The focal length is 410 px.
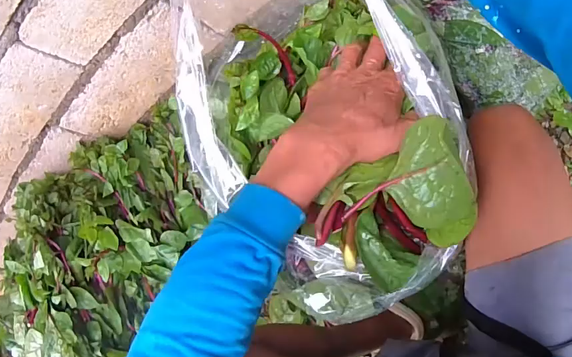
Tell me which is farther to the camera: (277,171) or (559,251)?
(559,251)

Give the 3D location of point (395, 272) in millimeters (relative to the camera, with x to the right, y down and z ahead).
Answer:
(79, 69, 286)

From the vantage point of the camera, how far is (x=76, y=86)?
799 mm

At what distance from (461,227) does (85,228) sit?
0.798 meters

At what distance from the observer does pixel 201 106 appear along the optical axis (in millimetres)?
352

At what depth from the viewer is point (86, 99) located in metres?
0.851

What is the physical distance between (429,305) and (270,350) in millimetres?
362

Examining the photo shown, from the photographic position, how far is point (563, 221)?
399 millimetres

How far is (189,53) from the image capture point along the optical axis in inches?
13.70

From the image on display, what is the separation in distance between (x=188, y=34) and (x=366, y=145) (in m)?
0.186

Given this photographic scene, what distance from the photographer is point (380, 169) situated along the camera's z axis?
0.323 m

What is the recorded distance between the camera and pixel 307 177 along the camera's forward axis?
0.943 feet

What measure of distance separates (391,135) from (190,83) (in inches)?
7.20

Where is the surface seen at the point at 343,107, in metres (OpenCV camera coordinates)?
(0.044, -0.055, 0.309)

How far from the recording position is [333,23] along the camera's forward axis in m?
0.421

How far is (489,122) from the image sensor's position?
463mm

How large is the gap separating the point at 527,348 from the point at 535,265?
104mm

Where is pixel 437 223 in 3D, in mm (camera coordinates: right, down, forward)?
(111, 33, 284)

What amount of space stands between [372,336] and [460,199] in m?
0.501
